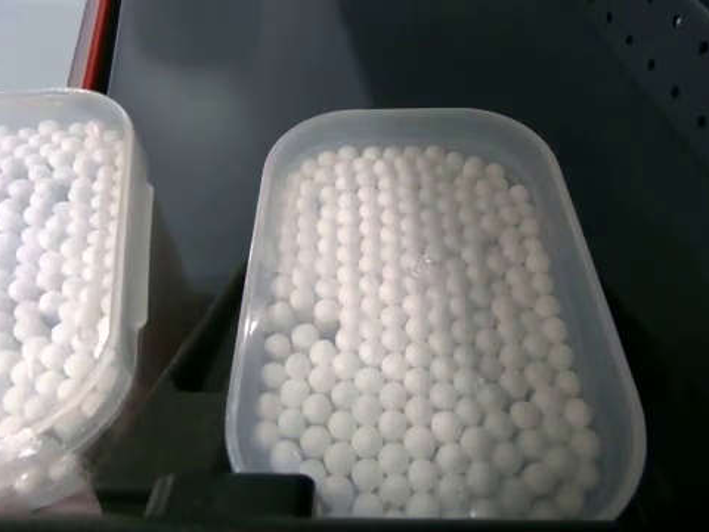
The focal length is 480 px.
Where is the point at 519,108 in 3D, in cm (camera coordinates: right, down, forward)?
(8.7, -8.4, 25.6)

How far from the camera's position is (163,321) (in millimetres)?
171

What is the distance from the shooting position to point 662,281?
0.643 feet

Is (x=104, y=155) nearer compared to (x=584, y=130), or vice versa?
(x=104, y=155)

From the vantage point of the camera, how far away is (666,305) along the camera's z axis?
0.189 meters

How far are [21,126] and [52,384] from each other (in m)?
0.070

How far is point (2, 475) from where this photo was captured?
0.072m

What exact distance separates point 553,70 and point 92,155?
0.847ft

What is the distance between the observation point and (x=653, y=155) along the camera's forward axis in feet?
0.792

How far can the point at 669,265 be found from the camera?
201 mm

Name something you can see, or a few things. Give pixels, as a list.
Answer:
- carried bead tub [430,311]

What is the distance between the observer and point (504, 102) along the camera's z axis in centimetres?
25.9

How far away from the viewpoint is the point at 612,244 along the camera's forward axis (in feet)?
0.676

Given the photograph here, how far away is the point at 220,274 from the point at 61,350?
10.1 centimetres

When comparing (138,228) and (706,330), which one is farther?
(706,330)

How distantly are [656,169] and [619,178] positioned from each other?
2.3 centimetres

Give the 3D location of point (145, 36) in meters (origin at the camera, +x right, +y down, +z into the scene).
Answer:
(-0.115, -0.126, 0.269)

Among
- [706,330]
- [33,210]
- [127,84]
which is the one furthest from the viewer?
[127,84]
